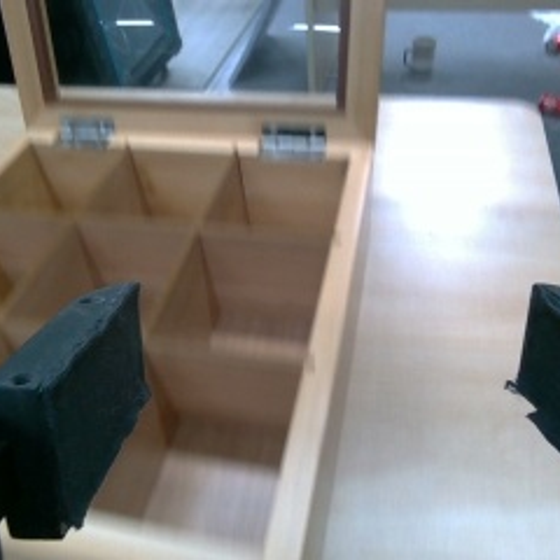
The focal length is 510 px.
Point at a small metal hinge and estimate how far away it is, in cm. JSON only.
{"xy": [290, 143], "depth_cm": 29.4}
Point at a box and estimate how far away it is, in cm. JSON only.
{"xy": [155, 190], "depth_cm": 32.7}
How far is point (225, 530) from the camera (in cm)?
22.0
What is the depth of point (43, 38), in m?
0.300
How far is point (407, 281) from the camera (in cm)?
31.5
